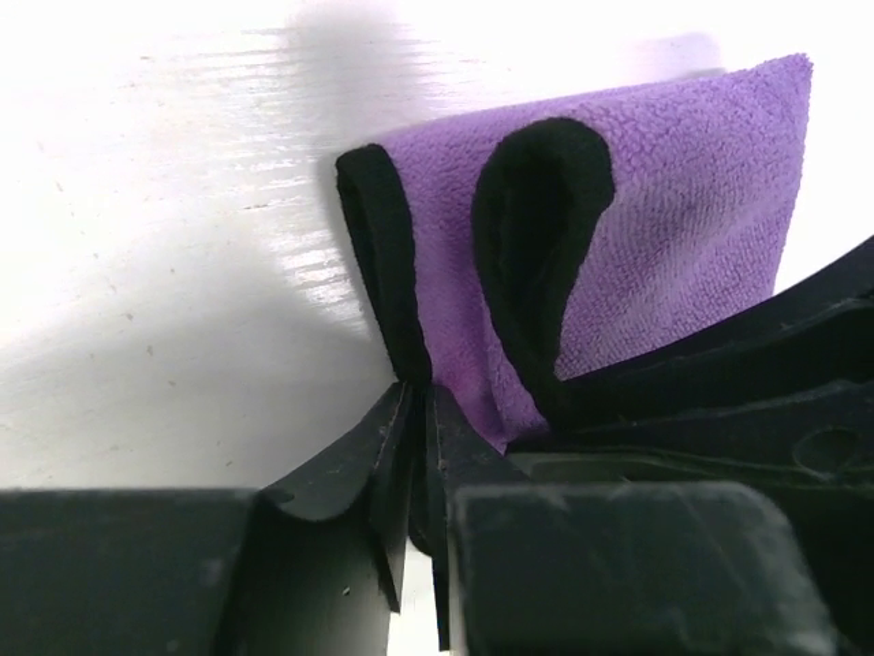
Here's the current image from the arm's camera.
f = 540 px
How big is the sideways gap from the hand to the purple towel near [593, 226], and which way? 1.6 inches right
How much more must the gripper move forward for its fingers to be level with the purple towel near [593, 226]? Around 0.5 inches
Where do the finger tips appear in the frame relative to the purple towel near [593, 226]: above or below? Below
